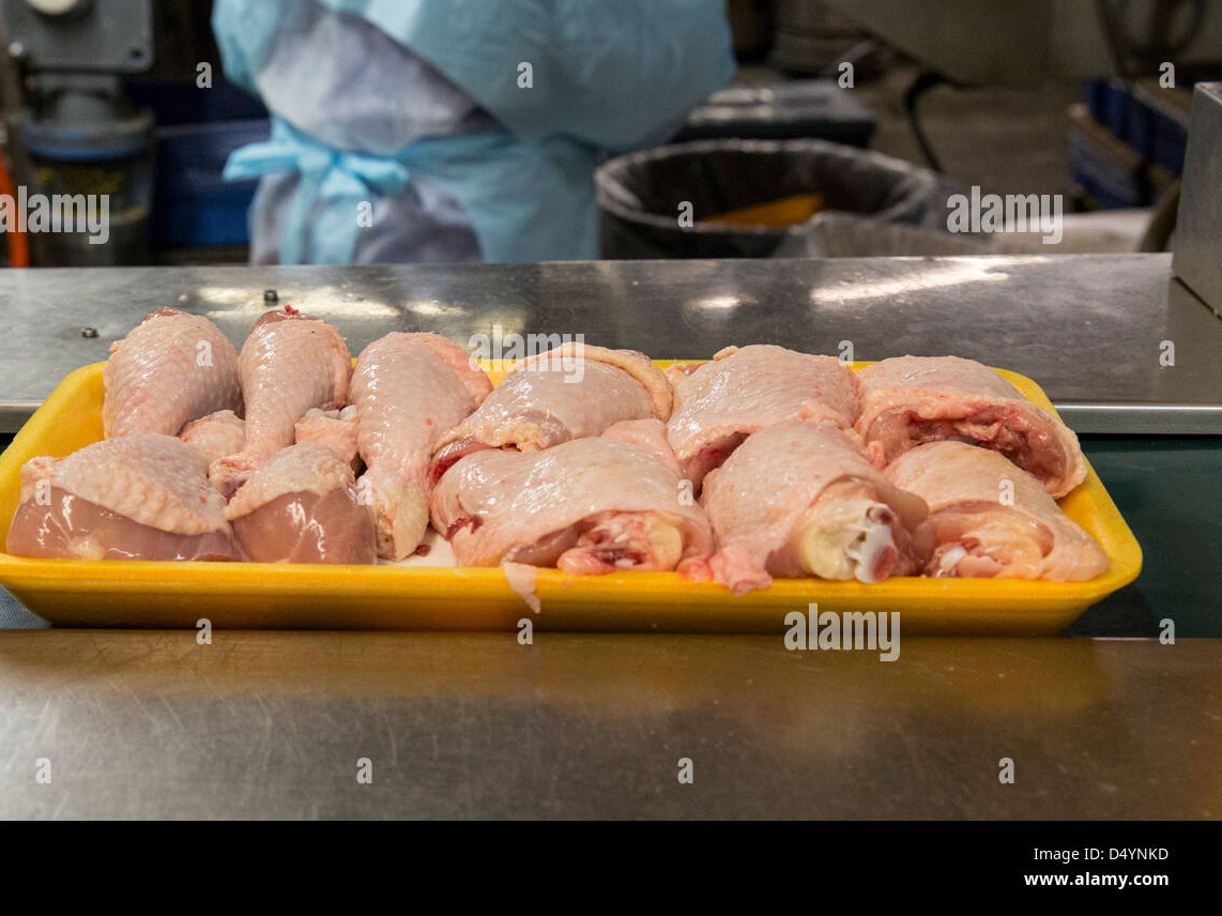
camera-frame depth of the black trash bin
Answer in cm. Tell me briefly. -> 282 cm from the camera.
